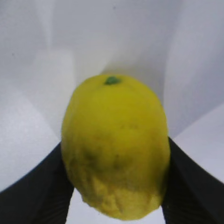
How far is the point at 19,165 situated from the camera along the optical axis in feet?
0.453

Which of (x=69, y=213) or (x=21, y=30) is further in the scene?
(x=69, y=213)

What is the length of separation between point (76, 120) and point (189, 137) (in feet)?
0.254

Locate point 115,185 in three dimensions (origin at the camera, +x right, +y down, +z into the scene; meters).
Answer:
(0.002, 0.028, 0.087)

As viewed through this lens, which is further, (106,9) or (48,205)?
(106,9)

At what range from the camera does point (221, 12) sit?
101 mm

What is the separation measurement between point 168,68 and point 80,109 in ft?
0.171

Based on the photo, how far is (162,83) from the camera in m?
0.117

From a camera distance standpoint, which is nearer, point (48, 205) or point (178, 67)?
point (48, 205)

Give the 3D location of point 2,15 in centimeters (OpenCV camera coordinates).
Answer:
(-4.6, -4.0, 9.6)

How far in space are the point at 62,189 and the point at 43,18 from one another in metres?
0.071

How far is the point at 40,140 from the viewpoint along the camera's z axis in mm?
130

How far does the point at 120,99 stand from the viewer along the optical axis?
3.25 inches

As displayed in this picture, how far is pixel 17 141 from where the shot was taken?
0.129 metres

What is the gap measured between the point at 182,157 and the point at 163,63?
0.046m

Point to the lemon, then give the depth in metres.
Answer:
[115, 145], 0.081 metres

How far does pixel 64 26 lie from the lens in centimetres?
10.0

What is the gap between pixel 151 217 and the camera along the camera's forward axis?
0.171 metres
